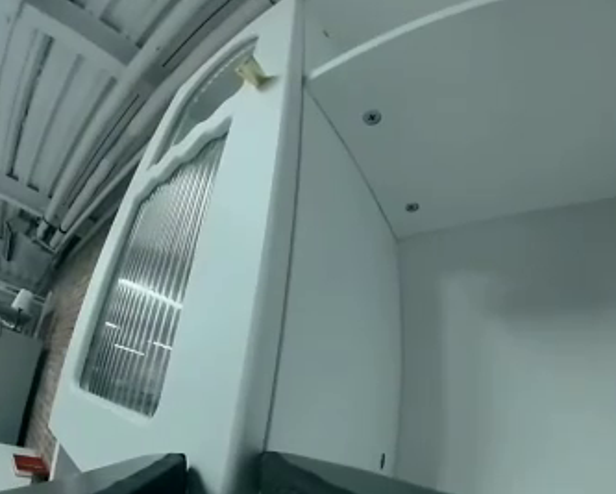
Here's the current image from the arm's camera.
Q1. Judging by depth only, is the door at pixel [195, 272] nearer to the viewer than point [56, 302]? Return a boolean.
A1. True

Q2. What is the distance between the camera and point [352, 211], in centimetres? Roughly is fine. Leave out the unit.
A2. 25

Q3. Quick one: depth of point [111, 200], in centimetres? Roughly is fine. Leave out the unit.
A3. 184

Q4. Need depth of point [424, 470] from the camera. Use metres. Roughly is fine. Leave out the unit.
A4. 0.23

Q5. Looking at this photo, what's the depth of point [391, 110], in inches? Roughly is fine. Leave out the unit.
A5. 10

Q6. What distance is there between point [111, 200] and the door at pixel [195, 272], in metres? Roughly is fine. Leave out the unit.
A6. 2.24

